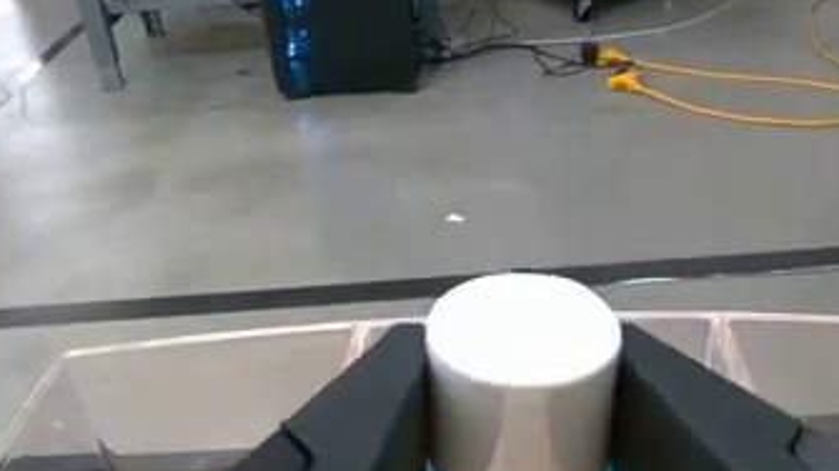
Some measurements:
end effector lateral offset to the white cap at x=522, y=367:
0.2cm left
